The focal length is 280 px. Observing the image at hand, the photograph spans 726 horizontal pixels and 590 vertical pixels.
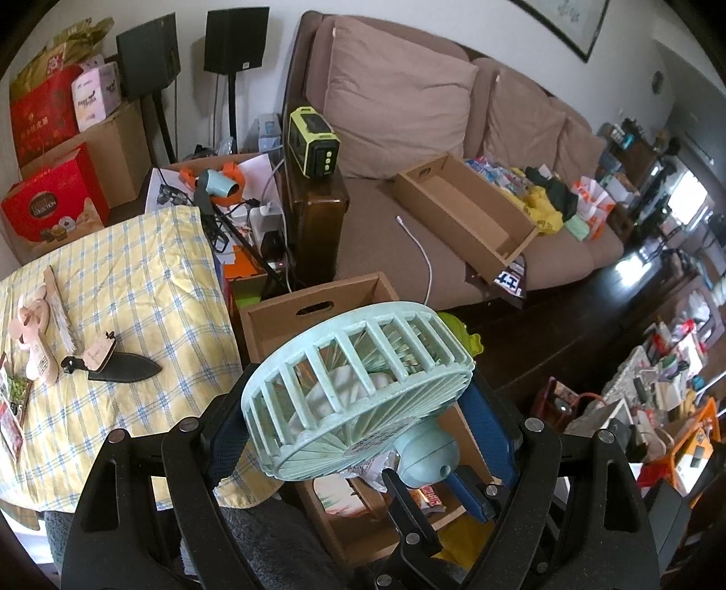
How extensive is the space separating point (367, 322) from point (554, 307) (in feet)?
5.181

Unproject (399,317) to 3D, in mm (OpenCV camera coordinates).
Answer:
(12, 8, 85)

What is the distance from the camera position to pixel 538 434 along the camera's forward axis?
0.205 ft

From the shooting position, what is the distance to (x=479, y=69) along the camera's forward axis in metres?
0.747

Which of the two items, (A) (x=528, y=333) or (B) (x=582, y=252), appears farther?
(A) (x=528, y=333)

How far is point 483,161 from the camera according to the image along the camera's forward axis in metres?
0.834

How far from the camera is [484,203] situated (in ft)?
2.500

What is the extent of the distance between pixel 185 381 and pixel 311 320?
0.952 feet

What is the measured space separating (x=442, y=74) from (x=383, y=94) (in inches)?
10.04

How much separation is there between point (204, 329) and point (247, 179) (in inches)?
21.88

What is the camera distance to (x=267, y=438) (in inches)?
2.76

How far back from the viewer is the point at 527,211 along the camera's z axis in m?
0.769

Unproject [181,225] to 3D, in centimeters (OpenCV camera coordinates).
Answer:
(-25.1, -9.3, 32.6)

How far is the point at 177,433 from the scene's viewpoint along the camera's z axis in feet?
0.205

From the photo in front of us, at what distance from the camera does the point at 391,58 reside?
60.9 centimetres

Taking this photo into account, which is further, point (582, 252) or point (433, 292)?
point (582, 252)

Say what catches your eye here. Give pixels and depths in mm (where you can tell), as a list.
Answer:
- mint green handheld fan (359, 390): 69 mm
- yellow checked table (136, 282): 268 mm
- black sheath (123, 368)
- brown sofa (409, 114): 714 mm

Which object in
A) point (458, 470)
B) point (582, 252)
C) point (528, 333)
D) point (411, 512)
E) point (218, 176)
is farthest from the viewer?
point (528, 333)
